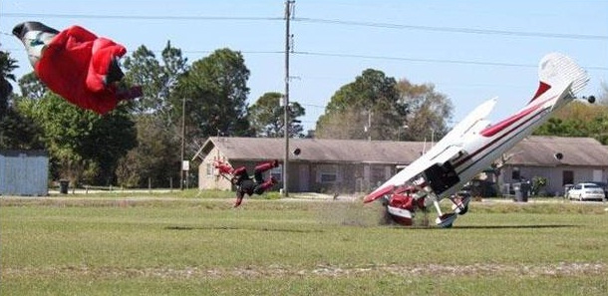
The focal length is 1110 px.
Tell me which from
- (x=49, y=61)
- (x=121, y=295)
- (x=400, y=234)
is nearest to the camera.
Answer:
(x=49, y=61)

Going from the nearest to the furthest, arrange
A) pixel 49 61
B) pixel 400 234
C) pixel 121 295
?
pixel 49 61 < pixel 121 295 < pixel 400 234

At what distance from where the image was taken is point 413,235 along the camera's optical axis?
113ft

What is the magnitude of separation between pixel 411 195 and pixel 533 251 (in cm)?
1406

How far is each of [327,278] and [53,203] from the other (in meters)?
39.0

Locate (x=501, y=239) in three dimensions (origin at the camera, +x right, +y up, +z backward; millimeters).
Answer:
(5763, -2671, -32375)

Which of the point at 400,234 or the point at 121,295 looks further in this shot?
the point at 400,234

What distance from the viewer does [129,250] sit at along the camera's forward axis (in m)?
25.2

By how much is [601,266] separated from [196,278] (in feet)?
31.0

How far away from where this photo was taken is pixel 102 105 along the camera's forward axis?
1205 cm

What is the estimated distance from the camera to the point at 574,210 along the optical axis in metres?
59.3

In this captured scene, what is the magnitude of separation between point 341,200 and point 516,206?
66.3 feet

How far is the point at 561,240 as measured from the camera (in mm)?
32438

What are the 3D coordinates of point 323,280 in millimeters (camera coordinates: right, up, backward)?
(342, -2335, -19578)

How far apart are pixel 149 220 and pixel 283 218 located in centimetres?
649

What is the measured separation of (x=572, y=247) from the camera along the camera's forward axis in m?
29.4

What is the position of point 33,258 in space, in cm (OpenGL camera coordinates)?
(-555, -227, -2281)

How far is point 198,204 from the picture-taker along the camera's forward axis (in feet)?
189

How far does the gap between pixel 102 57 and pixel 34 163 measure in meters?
64.1

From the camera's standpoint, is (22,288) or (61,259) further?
(61,259)

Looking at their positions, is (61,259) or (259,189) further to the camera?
(259,189)

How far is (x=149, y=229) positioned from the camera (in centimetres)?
3425

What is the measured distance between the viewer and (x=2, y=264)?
21328 millimetres
